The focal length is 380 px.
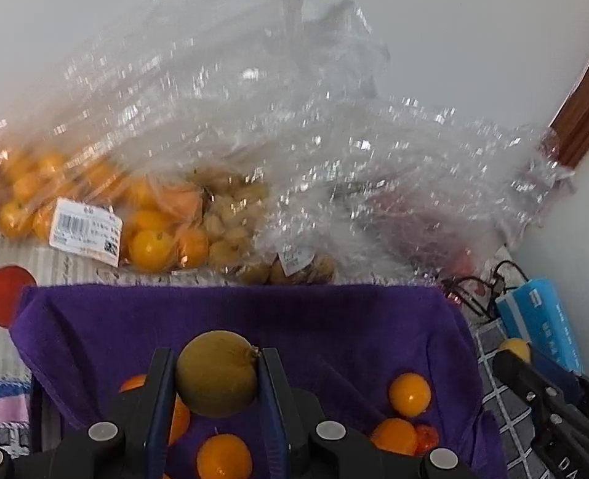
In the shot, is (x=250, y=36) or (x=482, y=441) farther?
(x=482, y=441)

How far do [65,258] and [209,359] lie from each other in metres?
0.193

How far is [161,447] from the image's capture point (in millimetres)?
76

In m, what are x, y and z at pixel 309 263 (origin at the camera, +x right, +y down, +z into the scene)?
(0.012, 0.019, 0.300)

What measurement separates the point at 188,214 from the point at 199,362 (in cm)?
17.8

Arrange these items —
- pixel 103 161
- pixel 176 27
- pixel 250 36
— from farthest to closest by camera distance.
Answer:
pixel 103 161 > pixel 250 36 > pixel 176 27

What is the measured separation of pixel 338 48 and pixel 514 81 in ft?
0.964

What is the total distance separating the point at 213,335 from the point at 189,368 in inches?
0.56

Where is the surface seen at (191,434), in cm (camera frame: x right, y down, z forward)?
(-5.7, 11.7, 19.8)

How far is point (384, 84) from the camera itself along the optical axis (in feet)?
1.175

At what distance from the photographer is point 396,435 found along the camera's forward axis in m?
0.219

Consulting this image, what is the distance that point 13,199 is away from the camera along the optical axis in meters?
0.221

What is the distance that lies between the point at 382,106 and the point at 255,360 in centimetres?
19.9

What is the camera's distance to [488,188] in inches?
8.29

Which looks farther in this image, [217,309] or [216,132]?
[216,132]

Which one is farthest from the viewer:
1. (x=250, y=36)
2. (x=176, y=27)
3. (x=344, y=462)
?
(x=250, y=36)

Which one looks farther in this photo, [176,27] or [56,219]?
[56,219]

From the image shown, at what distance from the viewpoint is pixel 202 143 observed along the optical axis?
10.24 inches

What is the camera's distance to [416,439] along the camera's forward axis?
224mm

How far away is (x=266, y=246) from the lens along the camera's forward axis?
0.899ft

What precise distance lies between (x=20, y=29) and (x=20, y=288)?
0.637ft

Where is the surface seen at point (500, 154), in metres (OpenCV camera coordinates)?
(0.134, -0.054, 0.212)

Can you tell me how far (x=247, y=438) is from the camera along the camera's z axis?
21.2cm
